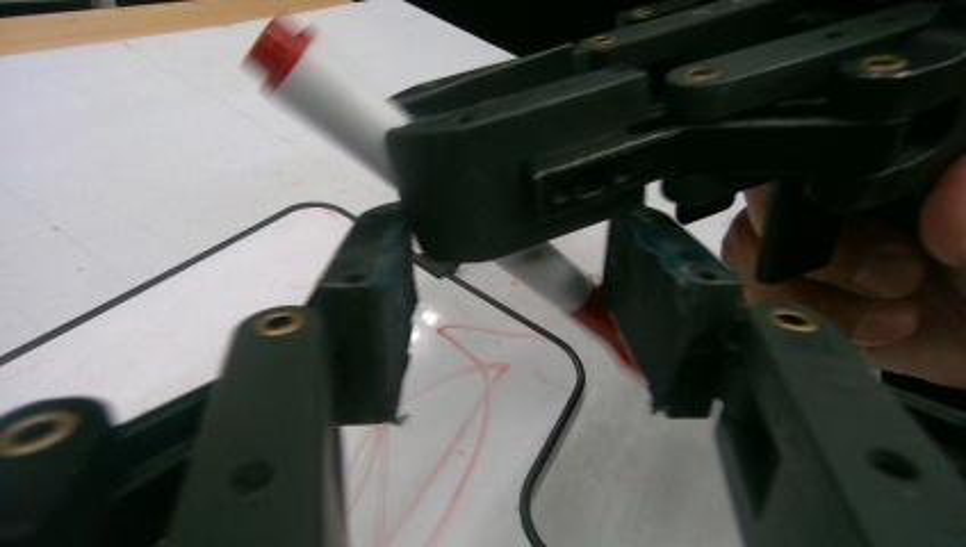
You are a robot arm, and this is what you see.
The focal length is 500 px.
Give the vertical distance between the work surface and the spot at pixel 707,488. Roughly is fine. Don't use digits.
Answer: Zero centimetres
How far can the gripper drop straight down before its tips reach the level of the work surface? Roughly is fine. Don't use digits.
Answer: Nine centimetres
